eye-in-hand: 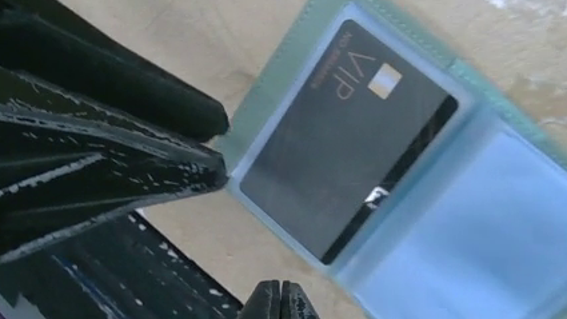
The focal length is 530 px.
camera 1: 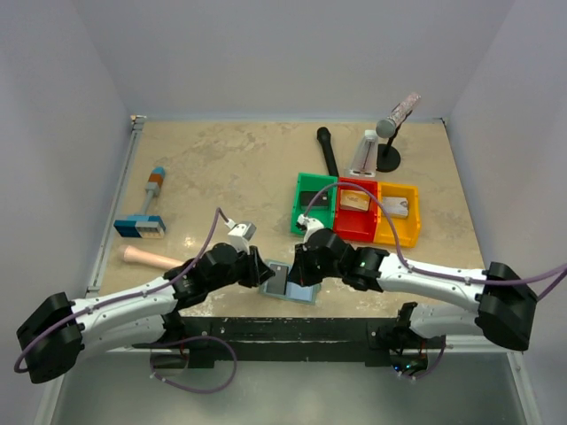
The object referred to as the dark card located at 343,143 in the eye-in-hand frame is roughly 9.0 centimeters long.
